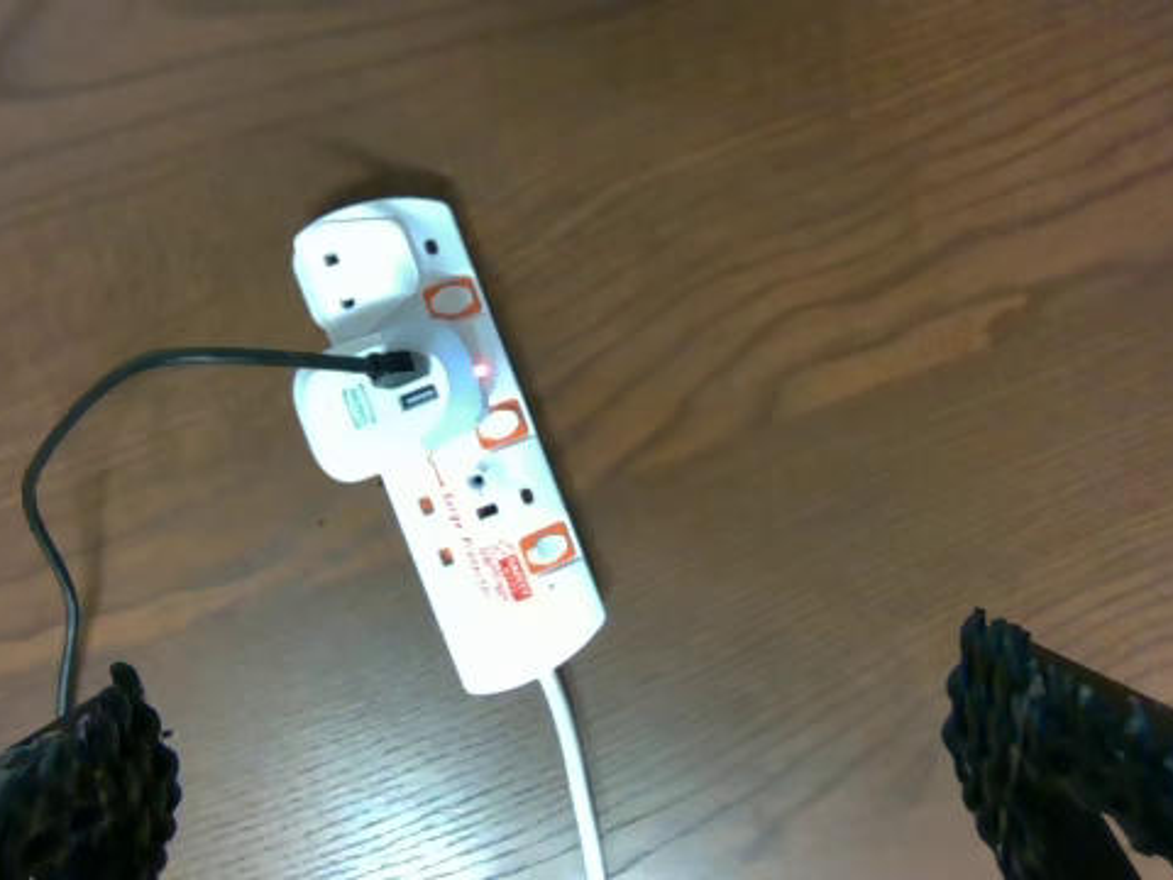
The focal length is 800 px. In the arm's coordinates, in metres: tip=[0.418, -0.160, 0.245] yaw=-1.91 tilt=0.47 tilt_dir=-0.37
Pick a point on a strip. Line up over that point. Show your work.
Strip: pixel (465, 499)
Where the gripper would land: (526, 548)
Offset right in the image: about -0.025 m
Offset up in the image: about 0.020 m
Image right, in the arm's axes = (cos(yaw), sin(yaw)) = (cos(-1.91), sin(-1.91)) = (-0.333, -0.943)
Image up, in the arm's axes = (-sin(yaw), cos(yaw)) = (0.943, -0.333)
Move = offset right * image right + offset up * image up = -0.025 * (-0.333, -0.943) + 0.020 * (0.943, -0.333) = (0.027, 0.017) m
New position = tip + move = (0.418, -0.160) + (0.027, 0.017) = (0.445, -0.143) m
Length of the move = sqrt(0.027^2 + 0.017^2) = 0.032 m
Already lined up (within 0.02 m)? 0.032 >= 0.02, so no
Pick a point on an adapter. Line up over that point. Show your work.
Adapter: pixel (350, 421)
Where the gripper would land: (526, 548)
Offset right in the image: about -0.065 m
Offset up in the image: about 0.049 m
Image right, in the arm's axes = (cos(yaw), sin(yaw)) = (cos(-1.91), sin(-1.91)) = (-0.333, -0.943)
Image up, in the arm's axes = (-sin(yaw), cos(yaw)) = (0.943, -0.333)
Move = offset right * image right + offset up * image up = -0.065 * (-0.333, -0.943) + 0.049 * (0.943, -0.333) = (0.068, 0.045) m
New position = tip + move = (0.418, -0.160) + (0.068, 0.045) = (0.486, -0.115) m
Length of the move = sqrt(0.068^2 + 0.045^2) = 0.082 m
Already lined up (within 0.02 m)? 0.082 >= 0.02, so no
